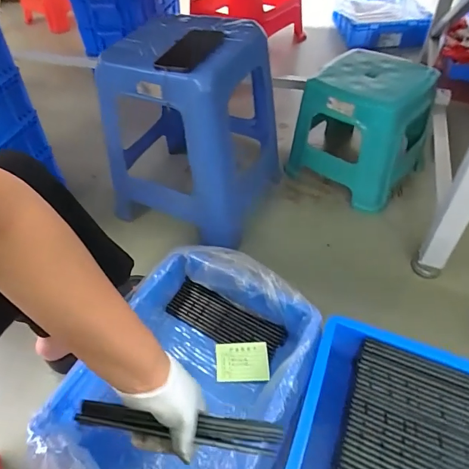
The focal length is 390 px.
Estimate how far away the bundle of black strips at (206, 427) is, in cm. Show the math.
Opposite edges: (76, 413), (282, 440)
True span ≈ 23.1 cm
Span in pixels = √((282 - 76)² + (440 - 413)²) = 208 px
Distance from the camera = focal length × true span / span in pixels = 390 × 23.1 / 208 = 43.3 cm
